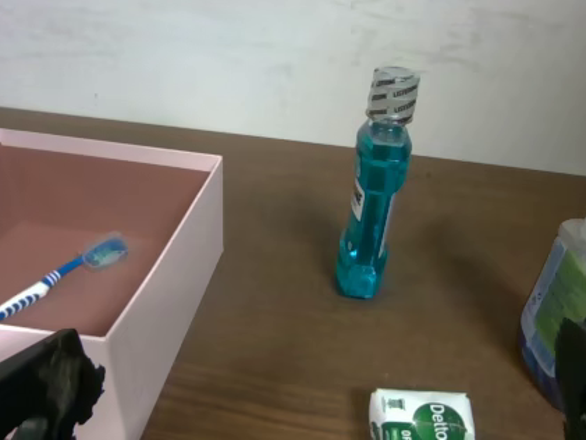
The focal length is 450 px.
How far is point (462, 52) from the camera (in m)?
0.554
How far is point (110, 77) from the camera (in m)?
0.618
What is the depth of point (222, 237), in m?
0.393
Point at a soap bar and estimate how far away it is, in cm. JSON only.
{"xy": [409, 414], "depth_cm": 24.1}
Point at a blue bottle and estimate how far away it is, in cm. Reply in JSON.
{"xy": [382, 139], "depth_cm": 29.9}
